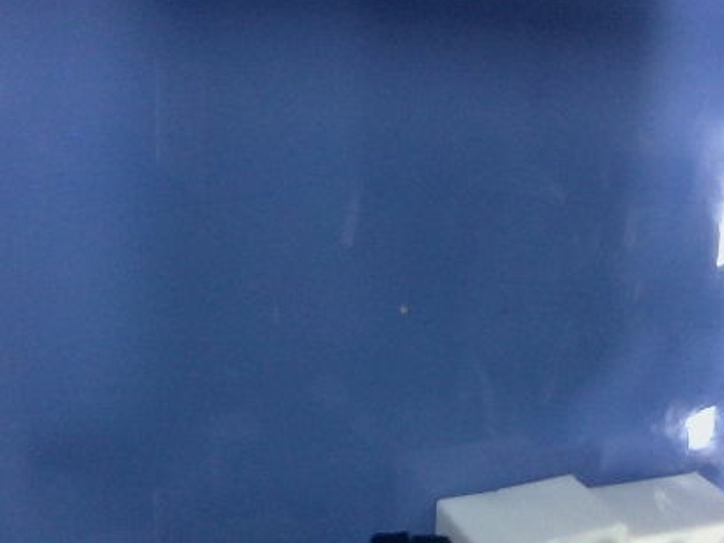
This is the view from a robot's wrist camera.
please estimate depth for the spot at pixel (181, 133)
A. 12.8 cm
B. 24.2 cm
A
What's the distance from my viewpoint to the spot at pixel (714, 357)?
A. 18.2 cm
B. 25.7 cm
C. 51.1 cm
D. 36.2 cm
A
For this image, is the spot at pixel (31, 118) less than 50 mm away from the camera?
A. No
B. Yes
A
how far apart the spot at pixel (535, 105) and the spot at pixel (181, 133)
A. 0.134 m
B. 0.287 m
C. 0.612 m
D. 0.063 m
D
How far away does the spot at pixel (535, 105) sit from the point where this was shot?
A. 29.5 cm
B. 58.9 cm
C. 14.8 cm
C
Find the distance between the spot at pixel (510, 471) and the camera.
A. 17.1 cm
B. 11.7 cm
A
